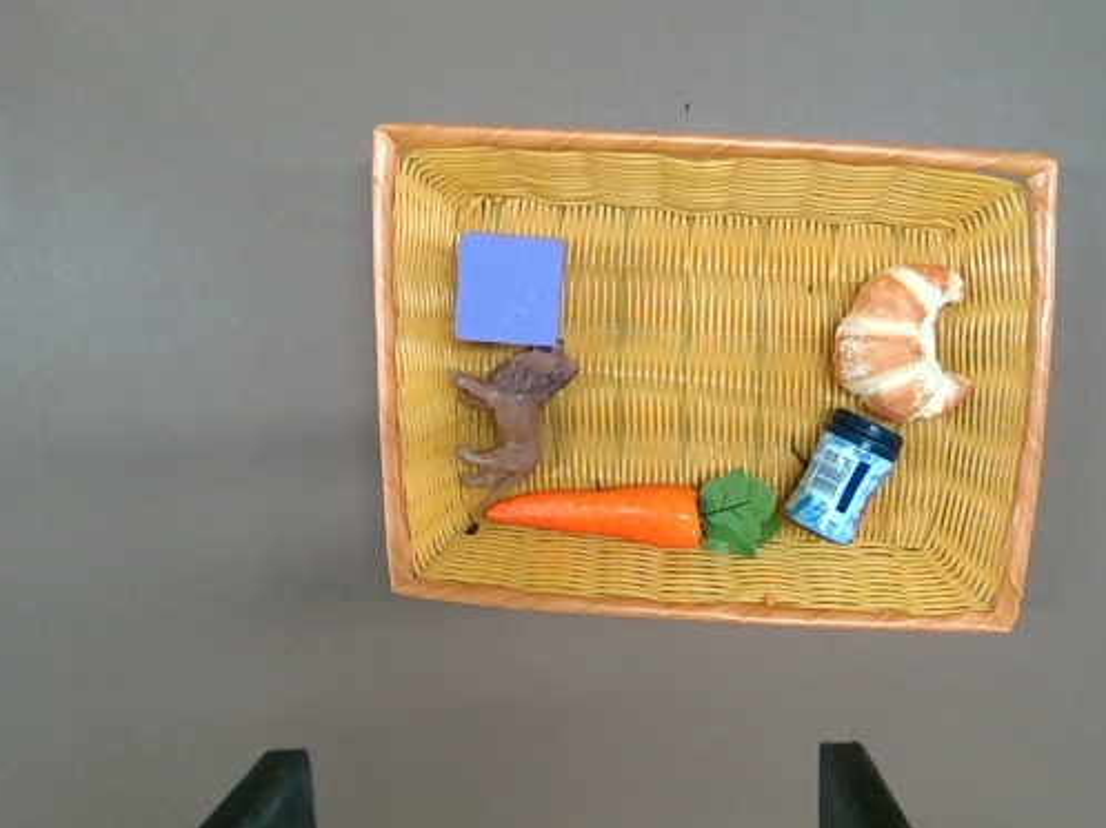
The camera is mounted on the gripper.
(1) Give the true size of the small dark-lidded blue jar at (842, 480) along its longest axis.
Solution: 7.7 cm.
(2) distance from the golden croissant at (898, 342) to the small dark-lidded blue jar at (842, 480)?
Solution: 9.0 cm.
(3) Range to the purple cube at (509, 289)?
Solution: 49.5 cm.
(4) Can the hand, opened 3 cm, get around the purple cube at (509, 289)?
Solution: No.
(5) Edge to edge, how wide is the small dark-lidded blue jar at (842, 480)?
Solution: 4.2 cm.
